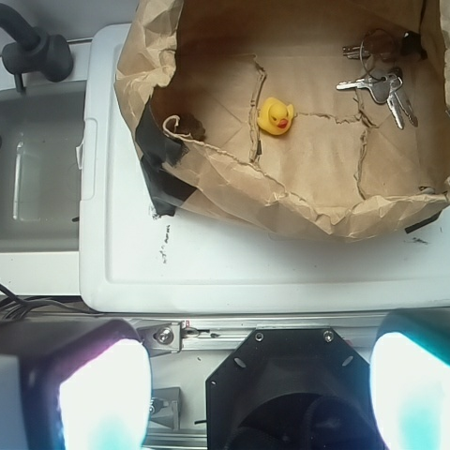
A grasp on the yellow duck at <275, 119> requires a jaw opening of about 30mm.
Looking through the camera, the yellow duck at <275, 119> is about 275mm away.
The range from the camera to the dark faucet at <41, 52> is 299mm.
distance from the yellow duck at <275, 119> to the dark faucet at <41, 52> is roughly 256mm
